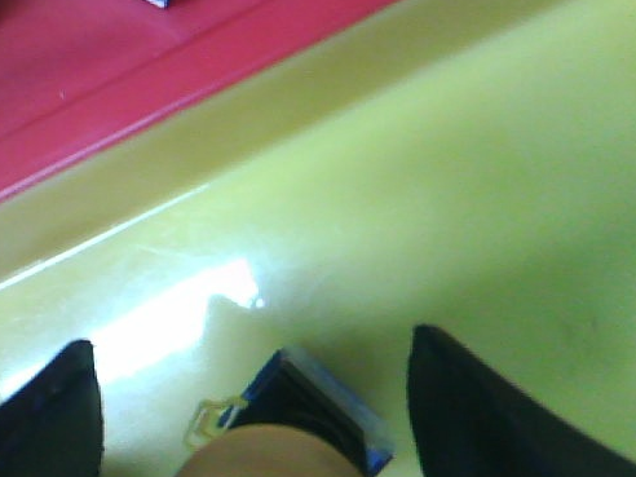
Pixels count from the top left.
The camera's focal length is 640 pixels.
Input: How far must you still advance to be level with the yellow tray near 451,166 in cm? Leave out the unit.
Output: 6.9
Input: left or right of the jaws: the red tray near 69,65
Output: left
Input: To aim at the yellow tray near 451,166, where should the TCP go, across and up or down in cm? Leave out the unit. Use signs: + is right and down.
Output: (5.2, -2.1)
Input: how far is the red tray near 69,65 in front of gripper along the direction its pointing
Answer in cm. Leave out the unit.
Output: 9.4
Input: What vertical offset, in the gripper frame, lies between the red tray near 69,65 and the gripper's approach axis in cm? Leave out the unit. Positive means down.
Output: -4.4
